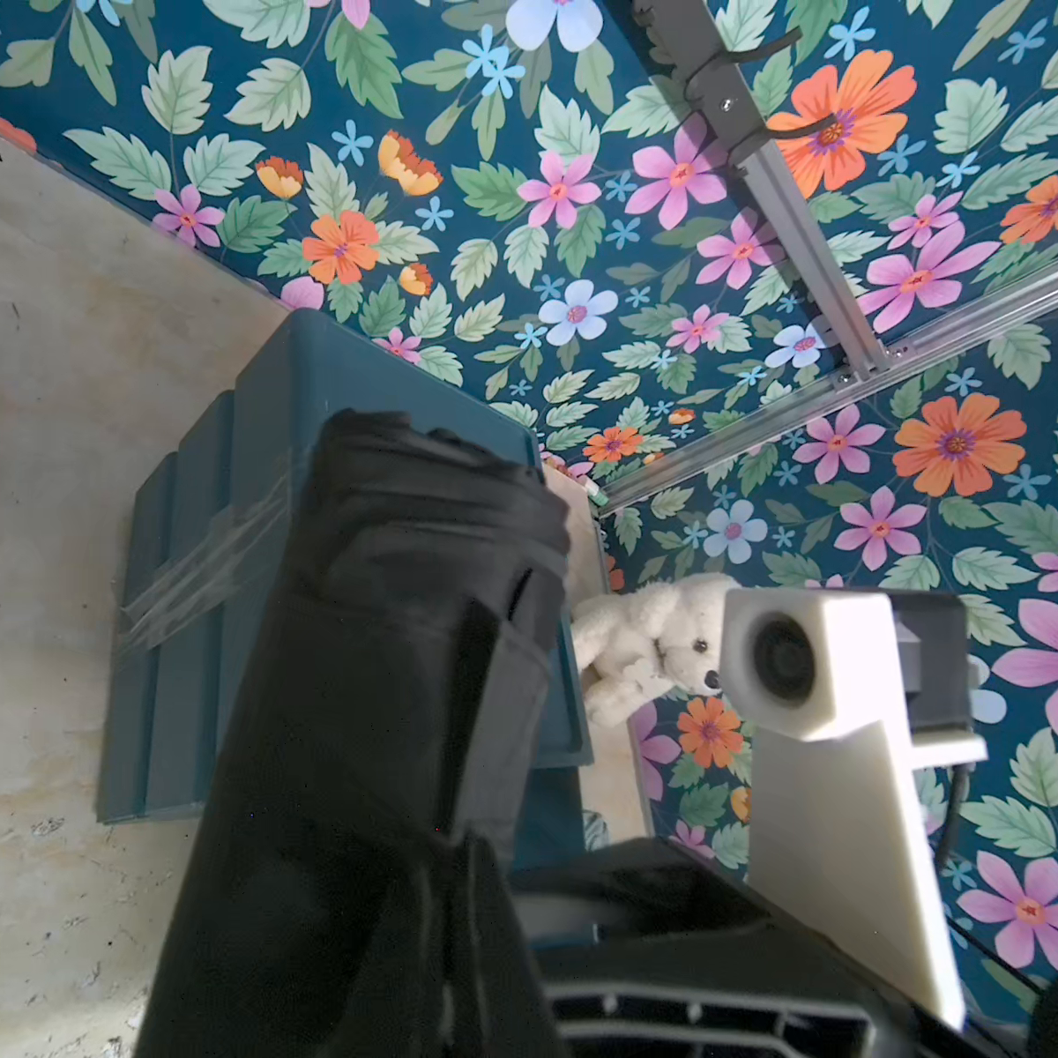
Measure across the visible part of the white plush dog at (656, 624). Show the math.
Physical size ≈ 11.8 cm
Opposite edges: (647, 586), (673, 689)
Size in pixels = sqrt((673 - 647)^2 + (689 - 586)^2) = 106 px
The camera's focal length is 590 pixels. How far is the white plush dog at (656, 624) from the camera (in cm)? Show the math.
Distance = focal length * physical size / size in pixels = 590 * 11.8 / 106 = 65.7 cm
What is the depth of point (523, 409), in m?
0.812
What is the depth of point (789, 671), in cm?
12.7
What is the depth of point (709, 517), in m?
0.881
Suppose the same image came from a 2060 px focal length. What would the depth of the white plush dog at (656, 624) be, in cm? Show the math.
Distance = focal length * physical size / size in pixels = 2060 * 11.8 / 106 = 229.3 cm
